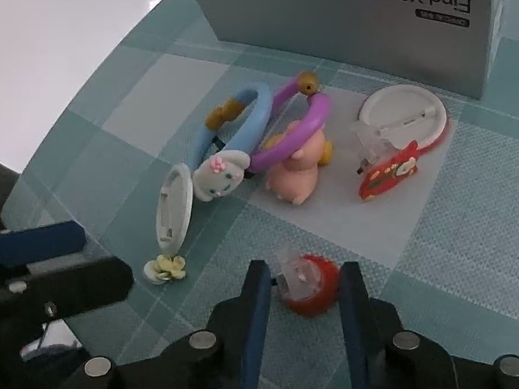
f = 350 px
Prompt: Can you estimate how long the pink doll charm located at column 291, row 179 is?
Response: 3.2 centimetres

Prompt: What's the z-distance of the pink doll charm located at column 291, row 179 from the camera?
Response: 14.4 centimetres

